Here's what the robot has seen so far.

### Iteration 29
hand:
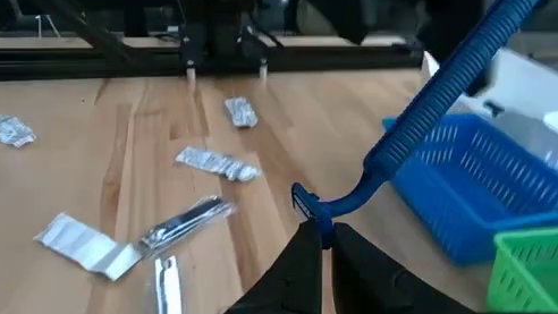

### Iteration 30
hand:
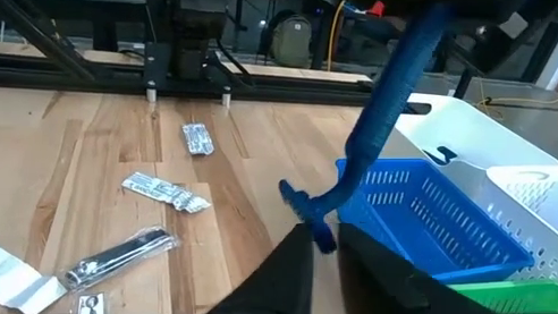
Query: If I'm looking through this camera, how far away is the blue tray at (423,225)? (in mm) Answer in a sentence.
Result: Measured from the camera, the blue tray at (423,225) is 375 mm away.
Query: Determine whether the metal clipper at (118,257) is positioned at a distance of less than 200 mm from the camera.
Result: nope
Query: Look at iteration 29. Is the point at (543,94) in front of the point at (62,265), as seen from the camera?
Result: nope
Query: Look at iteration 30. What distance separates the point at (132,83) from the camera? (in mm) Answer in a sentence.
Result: From the lens, the point at (132,83) is about 532 mm away.
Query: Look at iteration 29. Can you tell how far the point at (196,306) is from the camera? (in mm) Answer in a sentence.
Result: Seen from the camera, the point at (196,306) lies at a depth of 239 mm.
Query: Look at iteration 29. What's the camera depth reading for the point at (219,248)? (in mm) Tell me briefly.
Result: The depth of the point at (219,248) is 282 mm.
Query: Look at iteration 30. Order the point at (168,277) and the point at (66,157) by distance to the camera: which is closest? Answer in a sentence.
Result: Of the point at (168,277) and the point at (66,157), the lower depth value goes to the point at (168,277).
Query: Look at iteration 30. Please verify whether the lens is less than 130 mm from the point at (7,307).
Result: nope
